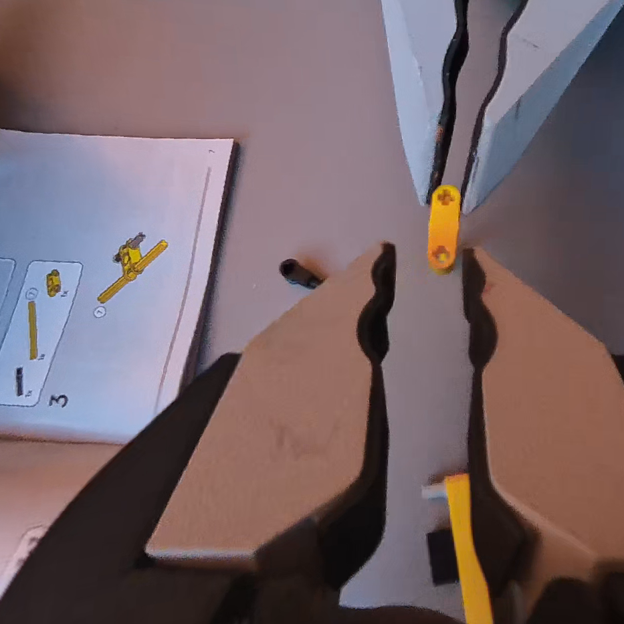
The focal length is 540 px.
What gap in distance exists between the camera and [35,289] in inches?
9.05

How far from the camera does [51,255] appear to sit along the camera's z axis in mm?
233

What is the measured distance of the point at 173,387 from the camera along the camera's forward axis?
203 mm

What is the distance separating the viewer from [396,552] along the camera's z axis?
17.6 cm

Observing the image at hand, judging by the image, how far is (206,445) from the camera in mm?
83

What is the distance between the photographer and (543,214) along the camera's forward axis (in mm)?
191

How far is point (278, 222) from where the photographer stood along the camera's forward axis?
0.217 meters

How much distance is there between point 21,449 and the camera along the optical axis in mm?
205

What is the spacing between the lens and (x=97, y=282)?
0.225 meters
